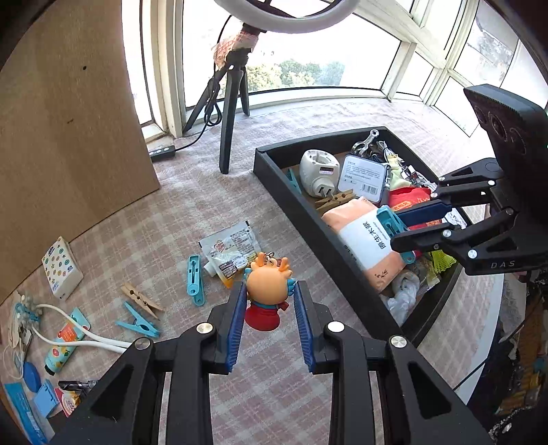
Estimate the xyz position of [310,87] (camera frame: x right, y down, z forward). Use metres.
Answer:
(0.117, -0.426, 0.508)

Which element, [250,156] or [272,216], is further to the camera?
[250,156]

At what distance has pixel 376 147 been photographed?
42.4cm

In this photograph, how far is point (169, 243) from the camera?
236mm

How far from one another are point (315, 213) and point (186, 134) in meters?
0.291

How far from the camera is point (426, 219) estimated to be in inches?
5.76

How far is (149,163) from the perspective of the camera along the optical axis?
0.786 feet

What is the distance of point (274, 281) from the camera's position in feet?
0.381

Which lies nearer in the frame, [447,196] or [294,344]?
[447,196]

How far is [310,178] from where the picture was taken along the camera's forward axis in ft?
0.905

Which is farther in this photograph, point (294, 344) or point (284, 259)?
point (294, 344)

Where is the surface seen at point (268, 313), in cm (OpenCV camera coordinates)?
(-0.1, 4.8, 11.9)

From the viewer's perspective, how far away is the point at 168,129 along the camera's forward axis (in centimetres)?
32.8

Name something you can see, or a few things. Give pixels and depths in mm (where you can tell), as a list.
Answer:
- tube (65, 346)
- blue clip (195, 279): 198 mm
- tray (291, 195): 246 mm
- tripod (229, 113): 260 mm
- white cable (79, 330)
- sachet (231, 245): 228 mm

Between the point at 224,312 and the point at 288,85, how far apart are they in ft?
1.888

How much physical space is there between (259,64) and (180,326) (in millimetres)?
520

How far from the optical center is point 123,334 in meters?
0.170

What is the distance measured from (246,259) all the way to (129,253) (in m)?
0.150
